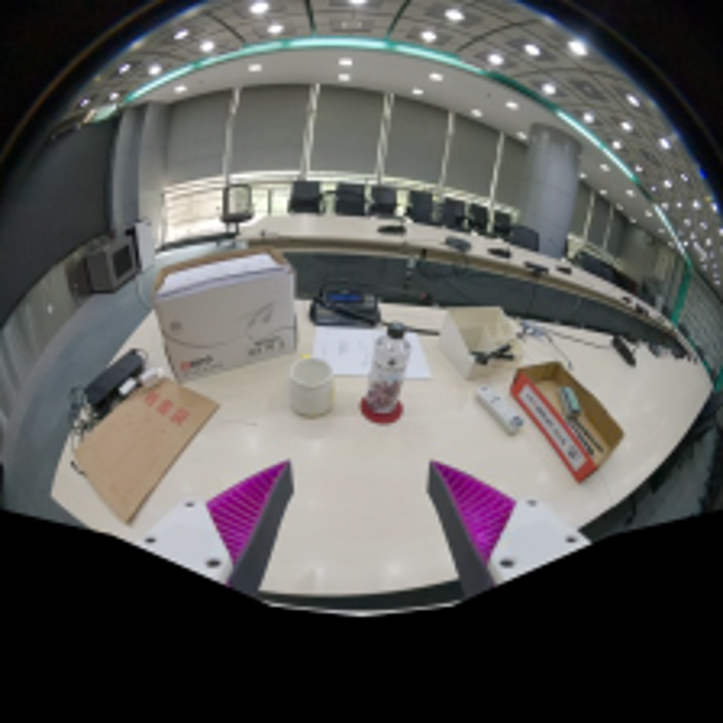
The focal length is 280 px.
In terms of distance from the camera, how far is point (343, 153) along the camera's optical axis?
419.9 cm

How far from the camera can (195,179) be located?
3.62m

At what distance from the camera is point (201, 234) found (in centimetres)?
426.6

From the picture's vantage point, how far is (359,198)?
4390 mm

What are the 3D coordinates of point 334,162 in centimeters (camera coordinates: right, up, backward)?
(-54.5, 366.9, -429.1)

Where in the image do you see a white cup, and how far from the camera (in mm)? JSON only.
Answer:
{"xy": [314, 388], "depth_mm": 502}

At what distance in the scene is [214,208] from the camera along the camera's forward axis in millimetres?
4087

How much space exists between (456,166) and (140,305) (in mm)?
6215

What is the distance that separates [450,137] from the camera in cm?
427.1

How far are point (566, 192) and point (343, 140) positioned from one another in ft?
13.40

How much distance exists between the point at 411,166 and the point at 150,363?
19.116ft

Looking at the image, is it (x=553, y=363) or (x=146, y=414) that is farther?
(x=553, y=363)

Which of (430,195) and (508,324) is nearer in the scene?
(508,324)

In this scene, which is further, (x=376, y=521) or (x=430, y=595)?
(x=430, y=595)

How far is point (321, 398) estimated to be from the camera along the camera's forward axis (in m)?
0.52

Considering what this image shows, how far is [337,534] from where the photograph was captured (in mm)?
365

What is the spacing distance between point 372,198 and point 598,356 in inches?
186.44

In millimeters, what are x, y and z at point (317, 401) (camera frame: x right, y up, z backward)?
(-86, -79, -525)
